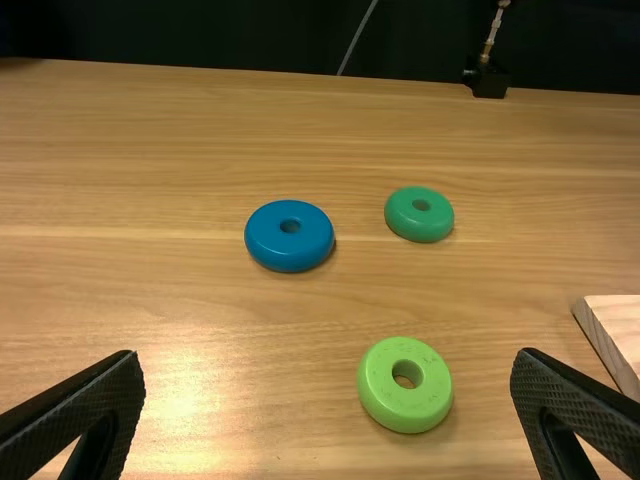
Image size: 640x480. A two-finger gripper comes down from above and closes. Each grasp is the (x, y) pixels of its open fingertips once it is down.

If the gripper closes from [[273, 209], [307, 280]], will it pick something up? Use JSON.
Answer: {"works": true}

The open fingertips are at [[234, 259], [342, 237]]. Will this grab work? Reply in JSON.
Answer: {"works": true}

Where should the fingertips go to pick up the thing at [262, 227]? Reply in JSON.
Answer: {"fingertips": [[231, 240], [345, 243]]}

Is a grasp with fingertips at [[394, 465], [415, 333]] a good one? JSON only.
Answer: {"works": true}

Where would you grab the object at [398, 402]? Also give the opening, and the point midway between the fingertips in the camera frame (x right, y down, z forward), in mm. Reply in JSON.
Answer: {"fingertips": [[343, 358], [464, 424]], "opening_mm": 74, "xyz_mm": [44, 85, 219]}

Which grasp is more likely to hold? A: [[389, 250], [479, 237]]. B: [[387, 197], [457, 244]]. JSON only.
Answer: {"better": "B", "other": "slips"}

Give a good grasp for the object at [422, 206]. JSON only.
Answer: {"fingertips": [[372, 206], [464, 233]]}

